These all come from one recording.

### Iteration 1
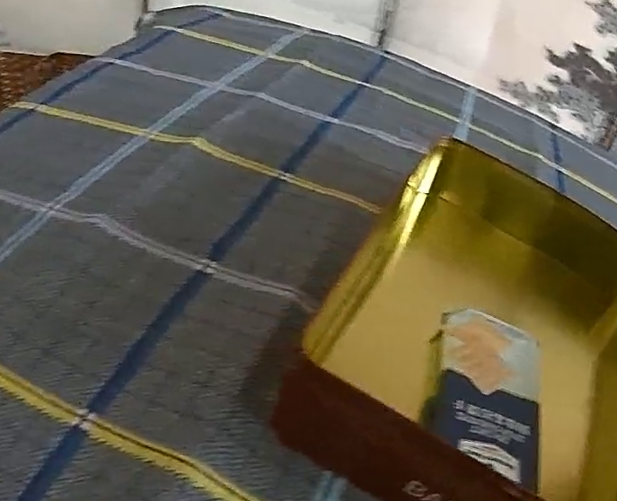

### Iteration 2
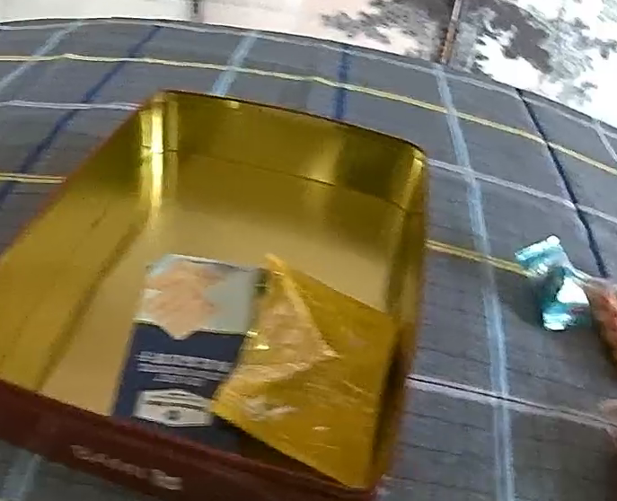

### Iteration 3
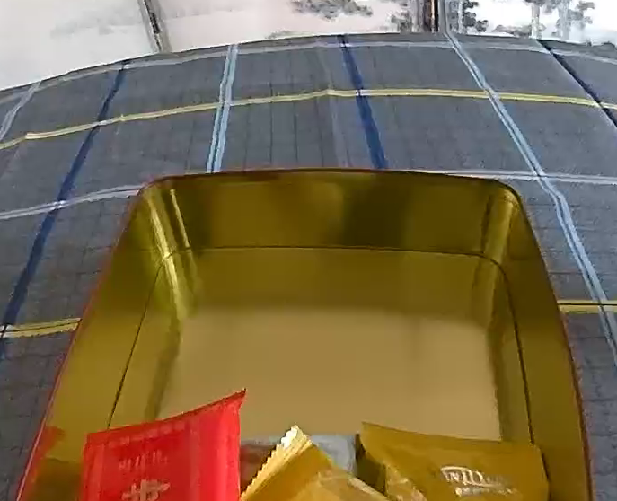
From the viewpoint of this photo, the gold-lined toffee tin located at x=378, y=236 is 27.5 centimeters away.
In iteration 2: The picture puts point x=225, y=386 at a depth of 20.1 centimeters.
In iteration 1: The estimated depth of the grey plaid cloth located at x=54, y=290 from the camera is 25.5 centimeters.
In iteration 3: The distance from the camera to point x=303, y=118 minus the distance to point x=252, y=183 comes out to 13.5 centimeters.
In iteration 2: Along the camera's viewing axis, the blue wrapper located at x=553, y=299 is 31.0 centimeters out.
